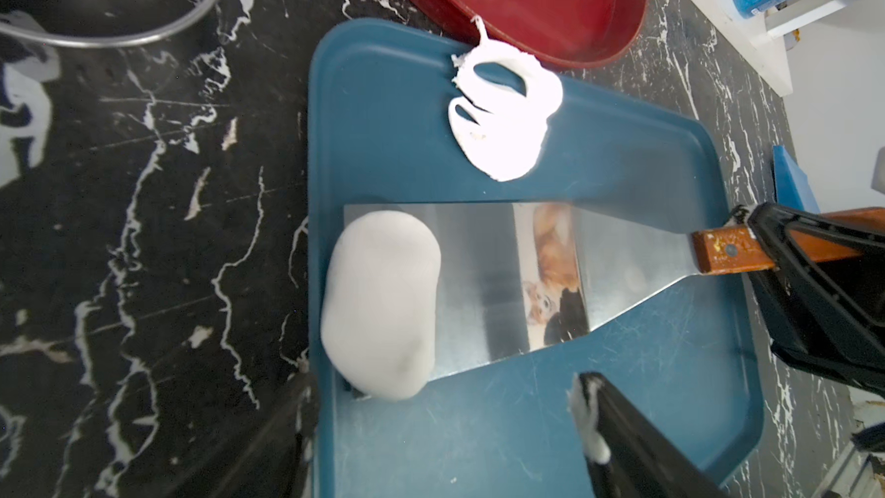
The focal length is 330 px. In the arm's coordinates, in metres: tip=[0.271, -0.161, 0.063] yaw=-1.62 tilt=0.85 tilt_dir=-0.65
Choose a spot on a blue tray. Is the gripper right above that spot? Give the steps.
Blue tray: pixel (478, 441)
Where the gripper would land: (379, 353)
Offset right in the image ≈ 0.048 m
Offset up in the image ≈ -0.042 m
Image right, in the arm's axes = (cos(yaw), sin(yaw)) = (cos(-1.62), sin(-1.62)) = (-0.049, -0.999)
Image up, in the arm's axes = (-sin(yaw), cos(yaw)) = (0.999, -0.049)
Move = offset right · image right + offset up · image up = 0.048 · (-0.049, -0.999) + (-0.042) · (0.999, -0.049) = (-0.044, -0.046) m
New position = tip + move = (0.271, -0.161) + (-0.044, -0.046) = (0.227, -0.207) m
Distance to move = √((-0.044)² + (-0.046)²) = 0.064 m
Lined up (within 0.02 m)? 0.064 ≥ 0.02, so no
